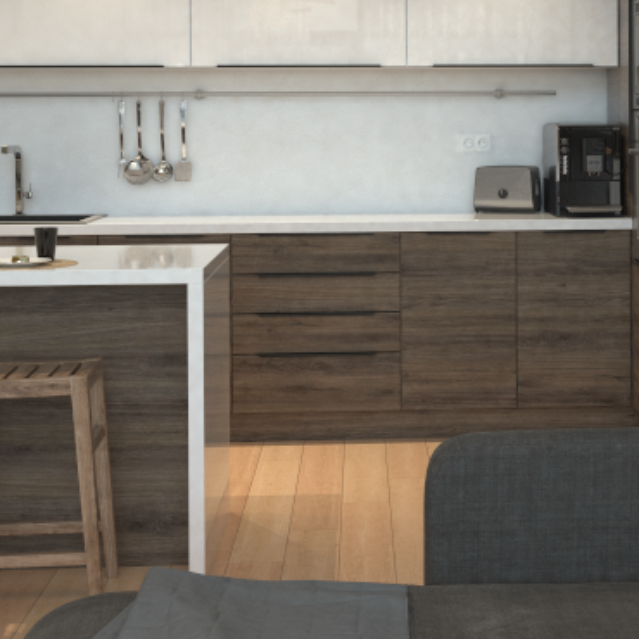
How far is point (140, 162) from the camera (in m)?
6.333
